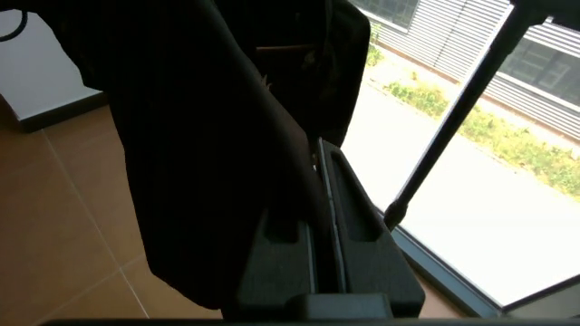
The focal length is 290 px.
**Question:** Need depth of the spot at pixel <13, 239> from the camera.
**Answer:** 1.239 m

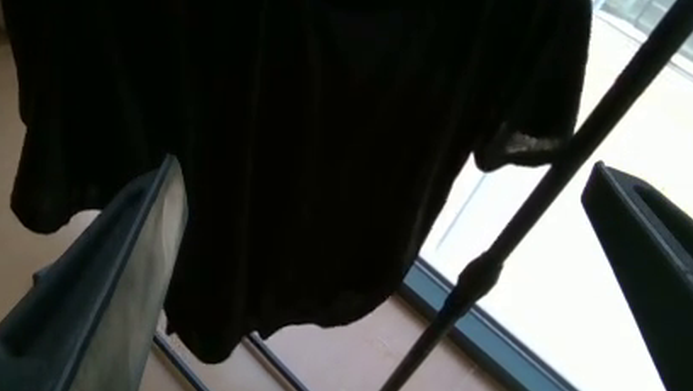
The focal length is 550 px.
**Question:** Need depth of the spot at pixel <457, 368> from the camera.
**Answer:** 1.412 m

